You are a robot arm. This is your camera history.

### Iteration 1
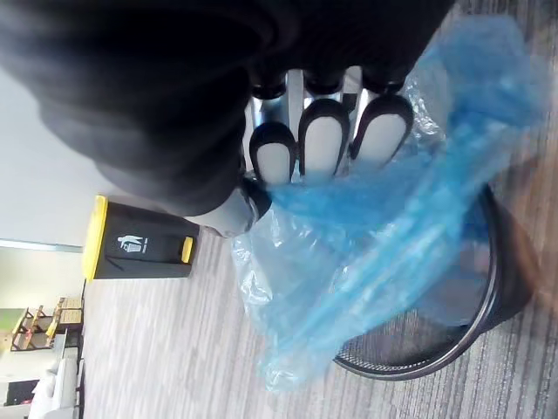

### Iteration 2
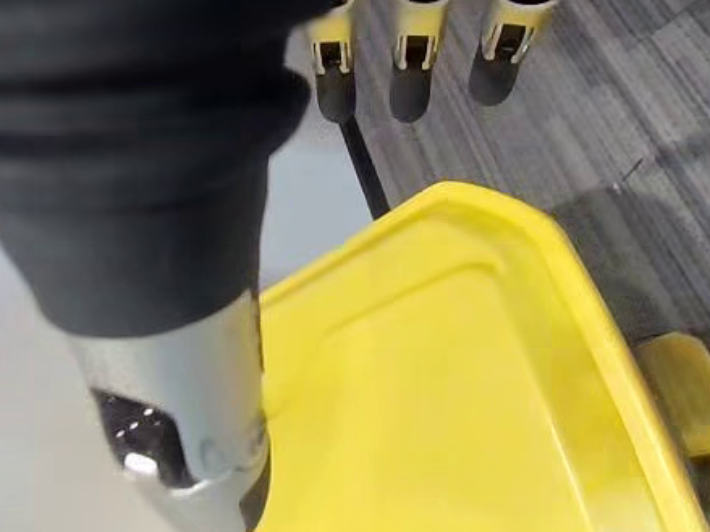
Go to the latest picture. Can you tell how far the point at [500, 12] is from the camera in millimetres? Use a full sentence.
The distance from the camera to the point at [500, 12] is 122 millimetres.
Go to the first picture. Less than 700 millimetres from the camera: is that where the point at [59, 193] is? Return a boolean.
false
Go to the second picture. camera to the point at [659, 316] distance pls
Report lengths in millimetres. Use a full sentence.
The estimated depth of the point at [659, 316] from the camera is 541 millimetres.
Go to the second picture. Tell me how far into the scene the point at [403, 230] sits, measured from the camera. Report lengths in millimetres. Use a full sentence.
The point at [403, 230] has a depth from the camera of 280 millimetres.
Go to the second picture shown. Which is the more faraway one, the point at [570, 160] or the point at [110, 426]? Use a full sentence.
Comparing how far the point at [570, 160] and the point at [110, 426] are from the camera, the farther is the point at [570, 160].
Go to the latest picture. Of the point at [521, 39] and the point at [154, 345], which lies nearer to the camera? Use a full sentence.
Between the point at [521, 39] and the point at [154, 345], the lens is nearest to the point at [154, 345].
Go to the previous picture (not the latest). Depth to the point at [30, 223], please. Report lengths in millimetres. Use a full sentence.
The estimated depth of the point at [30, 223] from the camera is 1281 millimetres.
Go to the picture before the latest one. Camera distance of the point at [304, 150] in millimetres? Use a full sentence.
The distance between the lens and the point at [304, 150] is 106 millimetres.
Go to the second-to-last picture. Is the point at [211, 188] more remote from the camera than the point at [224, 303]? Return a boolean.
false
